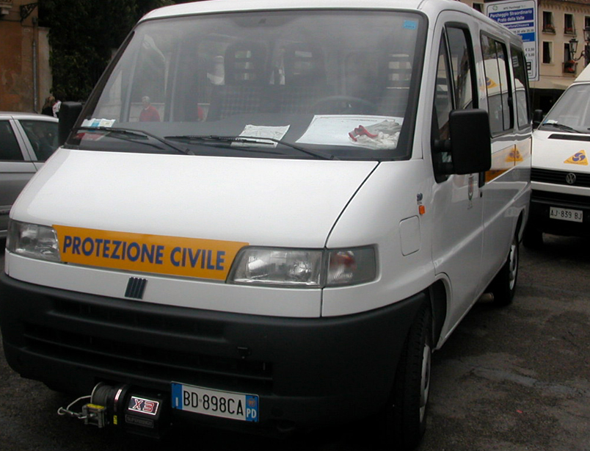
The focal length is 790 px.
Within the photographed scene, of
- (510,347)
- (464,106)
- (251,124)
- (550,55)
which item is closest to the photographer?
(251,124)

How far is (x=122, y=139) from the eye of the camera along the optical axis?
398 cm

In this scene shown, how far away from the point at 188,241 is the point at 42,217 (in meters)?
0.79

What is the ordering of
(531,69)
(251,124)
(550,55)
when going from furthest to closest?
(550,55) → (531,69) → (251,124)

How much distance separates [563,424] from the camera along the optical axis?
13.9 feet

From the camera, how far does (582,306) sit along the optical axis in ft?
22.5

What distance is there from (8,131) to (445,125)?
5876 millimetres

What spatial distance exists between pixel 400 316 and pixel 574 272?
18.3 ft

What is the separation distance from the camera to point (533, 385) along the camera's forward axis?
483 centimetres

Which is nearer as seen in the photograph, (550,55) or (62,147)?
(62,147)

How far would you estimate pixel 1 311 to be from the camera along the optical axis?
142 inches

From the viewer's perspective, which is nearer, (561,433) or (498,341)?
(561,433)

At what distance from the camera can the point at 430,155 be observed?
382 centimetres

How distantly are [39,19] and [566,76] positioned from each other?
162 feet

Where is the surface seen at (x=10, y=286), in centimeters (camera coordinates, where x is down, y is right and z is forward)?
(28, -129, 356)

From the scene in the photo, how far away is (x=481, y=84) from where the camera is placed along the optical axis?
5.04 metres

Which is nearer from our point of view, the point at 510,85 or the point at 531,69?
the point at 510,85

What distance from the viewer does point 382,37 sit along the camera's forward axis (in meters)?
4.03

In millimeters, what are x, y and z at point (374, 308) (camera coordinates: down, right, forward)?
(339, 328, 3241)

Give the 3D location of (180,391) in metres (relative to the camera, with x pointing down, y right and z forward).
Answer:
(0.68, -0.47, 3.24)

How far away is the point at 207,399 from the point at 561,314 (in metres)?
4.23

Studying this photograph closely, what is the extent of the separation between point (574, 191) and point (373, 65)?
5.53 meters

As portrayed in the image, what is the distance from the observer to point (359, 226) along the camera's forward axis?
10.5ft
